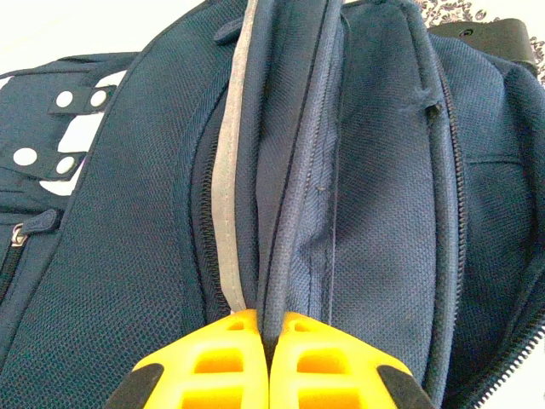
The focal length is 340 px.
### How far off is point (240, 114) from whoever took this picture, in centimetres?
10.5 centimetres

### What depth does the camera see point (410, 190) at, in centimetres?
10.6 centimetres

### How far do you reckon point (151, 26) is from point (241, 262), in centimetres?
49.9 centimetres

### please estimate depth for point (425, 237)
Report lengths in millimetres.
101 millimetres

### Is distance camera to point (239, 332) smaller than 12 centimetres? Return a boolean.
true

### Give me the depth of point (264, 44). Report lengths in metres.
0.108 metres

